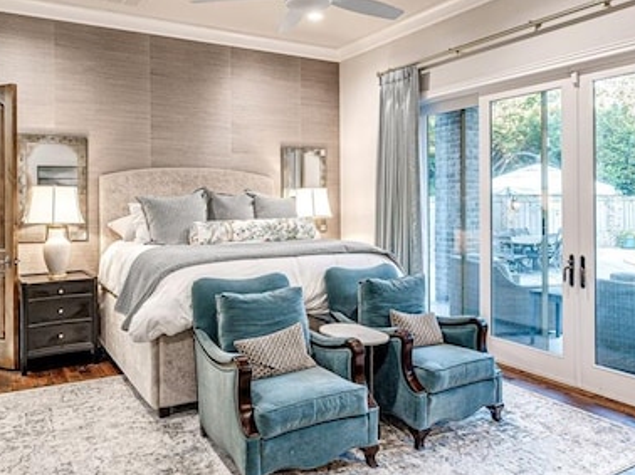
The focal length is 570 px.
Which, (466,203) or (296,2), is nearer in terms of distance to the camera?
(296,2)

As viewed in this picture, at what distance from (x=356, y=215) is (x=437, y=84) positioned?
5.84ft

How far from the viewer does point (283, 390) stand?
9.12 feet

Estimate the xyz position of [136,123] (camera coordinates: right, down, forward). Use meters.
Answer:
(-1.76, -1.12, 5.40)

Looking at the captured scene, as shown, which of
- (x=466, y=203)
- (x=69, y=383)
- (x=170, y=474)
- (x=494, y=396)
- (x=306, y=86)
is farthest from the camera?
(x=306, y=86)

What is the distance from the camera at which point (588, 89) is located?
158 inches

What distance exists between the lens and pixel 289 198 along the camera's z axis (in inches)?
234

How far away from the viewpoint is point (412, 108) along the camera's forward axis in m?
5.33

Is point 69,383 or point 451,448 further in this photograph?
point 69,383

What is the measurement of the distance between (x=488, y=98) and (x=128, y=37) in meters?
3.39

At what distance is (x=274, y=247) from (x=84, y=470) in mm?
1903

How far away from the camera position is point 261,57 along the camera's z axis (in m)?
6.08

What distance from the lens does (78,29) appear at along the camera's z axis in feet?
16.6

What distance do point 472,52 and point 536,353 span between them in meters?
2.52

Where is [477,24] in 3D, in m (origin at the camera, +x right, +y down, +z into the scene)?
(1.35, -1.80, 4.72)

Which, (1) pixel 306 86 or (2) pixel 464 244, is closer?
(2) pixel 464 244

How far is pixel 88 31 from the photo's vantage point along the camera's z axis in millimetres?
5117

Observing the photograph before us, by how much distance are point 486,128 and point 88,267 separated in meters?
3.79

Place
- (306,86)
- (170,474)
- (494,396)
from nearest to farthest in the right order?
(170,474)
(494,396)
(306,86)

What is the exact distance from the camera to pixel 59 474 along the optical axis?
2.88 metres

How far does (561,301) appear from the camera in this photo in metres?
4.33

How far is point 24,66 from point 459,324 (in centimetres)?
423

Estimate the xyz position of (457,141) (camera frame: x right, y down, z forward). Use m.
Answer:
(1.29, -0.89, 5.24)
